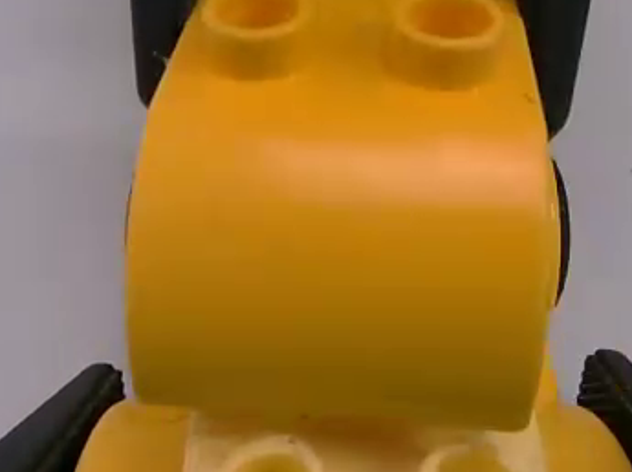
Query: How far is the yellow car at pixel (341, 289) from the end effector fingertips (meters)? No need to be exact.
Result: 0.04 meters
